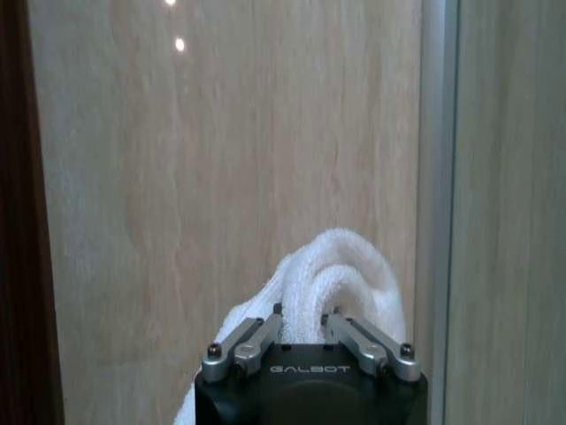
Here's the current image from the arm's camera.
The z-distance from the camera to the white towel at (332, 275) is 6.9 inches.
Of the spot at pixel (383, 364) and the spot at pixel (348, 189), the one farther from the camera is the spot at pixel (348, 189).
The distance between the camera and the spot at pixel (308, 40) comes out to 14.6 inches.
